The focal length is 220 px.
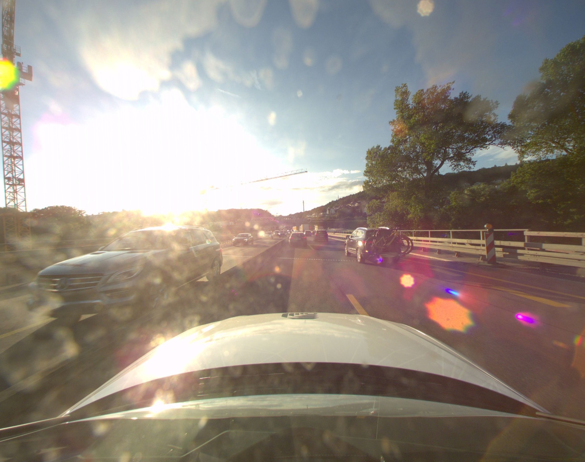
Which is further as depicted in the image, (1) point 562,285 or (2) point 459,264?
(2) point 459,264

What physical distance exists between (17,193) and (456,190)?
326ft

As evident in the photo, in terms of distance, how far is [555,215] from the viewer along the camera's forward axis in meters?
26.2

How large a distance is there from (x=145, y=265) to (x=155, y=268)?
0.62 ft

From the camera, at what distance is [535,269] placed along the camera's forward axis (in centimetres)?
681

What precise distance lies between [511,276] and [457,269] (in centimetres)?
139

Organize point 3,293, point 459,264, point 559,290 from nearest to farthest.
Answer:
point 559,290
point 3,293
point 459,264

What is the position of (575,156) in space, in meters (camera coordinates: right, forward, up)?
(36.08, 28.29, 9.36)

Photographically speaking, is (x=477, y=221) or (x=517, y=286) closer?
(x=517, y=286)

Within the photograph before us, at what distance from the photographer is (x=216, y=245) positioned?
7458 millimetres

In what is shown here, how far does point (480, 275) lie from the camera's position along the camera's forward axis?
6.76 m

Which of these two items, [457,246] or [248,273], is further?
[457,246]

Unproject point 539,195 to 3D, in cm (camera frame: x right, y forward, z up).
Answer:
(2997, 2706, 412)

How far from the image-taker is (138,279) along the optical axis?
4.37 metres

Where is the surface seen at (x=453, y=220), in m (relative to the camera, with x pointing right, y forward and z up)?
(21.69, 30.32, 1.21)

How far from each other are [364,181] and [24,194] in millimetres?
62917

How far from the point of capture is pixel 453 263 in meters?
8.99

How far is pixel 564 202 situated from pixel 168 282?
42314 mm

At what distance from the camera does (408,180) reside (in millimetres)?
38803

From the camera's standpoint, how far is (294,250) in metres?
17.4

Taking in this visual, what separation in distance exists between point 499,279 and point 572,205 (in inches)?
1268

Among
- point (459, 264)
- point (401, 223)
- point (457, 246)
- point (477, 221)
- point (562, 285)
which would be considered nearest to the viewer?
point (562, 285)

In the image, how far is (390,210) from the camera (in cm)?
4332
